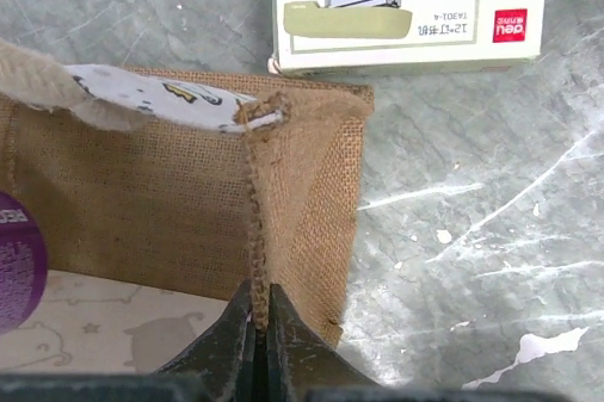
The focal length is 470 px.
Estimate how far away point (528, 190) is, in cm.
23.6
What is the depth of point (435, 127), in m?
0.239
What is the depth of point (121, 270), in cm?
28.8
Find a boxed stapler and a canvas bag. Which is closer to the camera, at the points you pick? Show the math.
Boxed stapler: at (361, 10), depth ~ 19.9 cm
Canvas bag: at (191, 183), depth ~ 26.5 cm
Comparison: 19.9 < 26.5
Answer: boxed stapler
